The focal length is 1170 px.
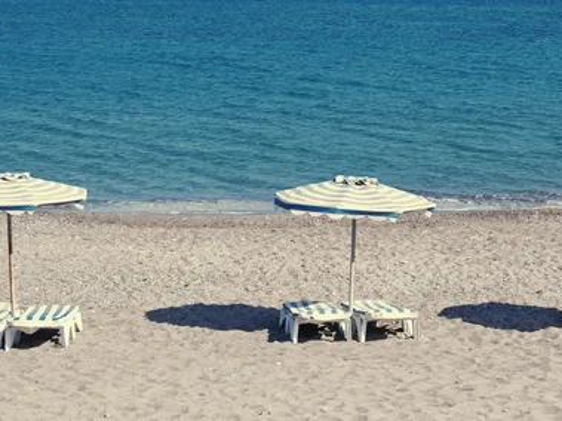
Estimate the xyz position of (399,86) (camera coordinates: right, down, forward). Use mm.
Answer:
(4208, -4396, 41250)

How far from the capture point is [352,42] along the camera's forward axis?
56836mm

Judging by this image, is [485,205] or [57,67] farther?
[57,67]

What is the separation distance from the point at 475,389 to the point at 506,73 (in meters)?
34.4

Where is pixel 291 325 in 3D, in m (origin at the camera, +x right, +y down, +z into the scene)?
(0.12, 1.36, 13.80)

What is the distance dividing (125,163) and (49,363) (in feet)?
50.6

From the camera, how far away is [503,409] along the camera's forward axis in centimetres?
1129

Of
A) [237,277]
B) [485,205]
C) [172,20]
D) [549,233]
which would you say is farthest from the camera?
[172,20]

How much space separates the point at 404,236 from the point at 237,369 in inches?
297

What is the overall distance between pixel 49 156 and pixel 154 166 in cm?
312

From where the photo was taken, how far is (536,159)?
28.8 meters

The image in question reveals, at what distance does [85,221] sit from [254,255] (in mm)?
5091

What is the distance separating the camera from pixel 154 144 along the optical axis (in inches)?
1196

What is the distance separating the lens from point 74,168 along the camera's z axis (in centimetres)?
2771

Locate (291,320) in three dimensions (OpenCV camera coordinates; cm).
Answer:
(12, 131, 1379)

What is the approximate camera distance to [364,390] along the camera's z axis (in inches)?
468

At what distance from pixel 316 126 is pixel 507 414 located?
74.0ft

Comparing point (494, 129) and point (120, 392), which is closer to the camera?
point (120, 392)

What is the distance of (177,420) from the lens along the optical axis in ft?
36.3

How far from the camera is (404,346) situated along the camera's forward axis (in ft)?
44.5

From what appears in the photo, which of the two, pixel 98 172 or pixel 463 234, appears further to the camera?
pixel 98 172

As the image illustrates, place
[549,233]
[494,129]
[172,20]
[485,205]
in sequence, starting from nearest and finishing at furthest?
1. [549,233]
2. [485,205]
3. [494,129]
4. [172,20]

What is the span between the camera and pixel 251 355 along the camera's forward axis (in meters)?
13.2
